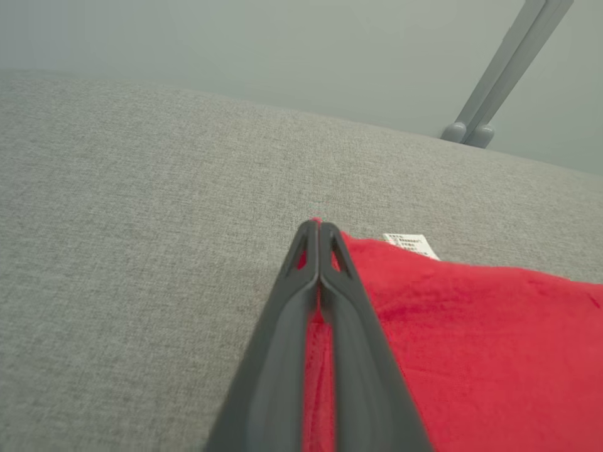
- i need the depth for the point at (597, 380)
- 5.4 inches
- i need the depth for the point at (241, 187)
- 6.9 inches
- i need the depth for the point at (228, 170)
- 7.2 inches
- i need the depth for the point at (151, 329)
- 4.7 inches
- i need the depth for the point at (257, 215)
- 6.5 inches
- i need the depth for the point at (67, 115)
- 7.8 inches
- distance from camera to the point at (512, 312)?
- 6.0 inches
